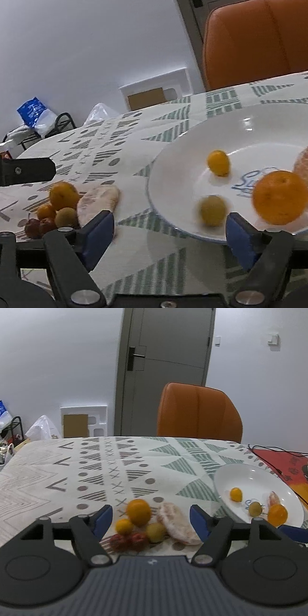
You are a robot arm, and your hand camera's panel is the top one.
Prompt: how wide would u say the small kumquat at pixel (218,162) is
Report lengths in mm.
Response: Close to 24 mm.

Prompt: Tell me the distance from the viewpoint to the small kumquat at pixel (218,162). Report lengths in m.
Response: Somewhere near 0.276 m.

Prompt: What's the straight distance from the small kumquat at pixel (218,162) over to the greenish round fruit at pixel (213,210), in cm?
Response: Around 6.7 cm.

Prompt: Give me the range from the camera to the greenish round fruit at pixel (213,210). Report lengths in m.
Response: Approximately 0.222 m.

